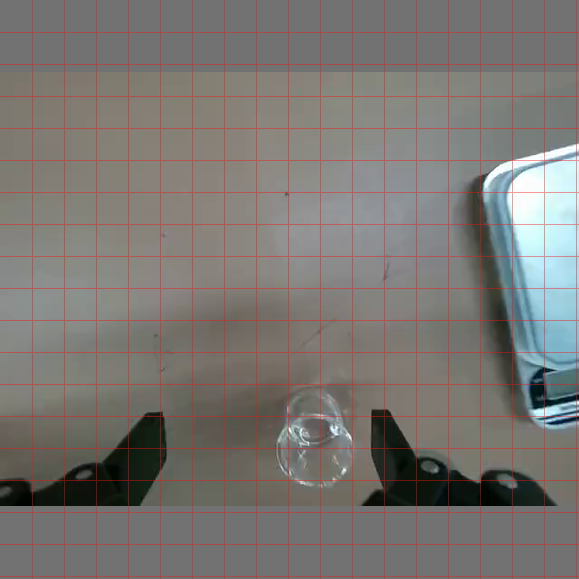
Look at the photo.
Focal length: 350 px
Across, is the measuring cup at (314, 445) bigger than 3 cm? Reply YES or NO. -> YES.
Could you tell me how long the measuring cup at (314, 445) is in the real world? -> ~8.4 cm.
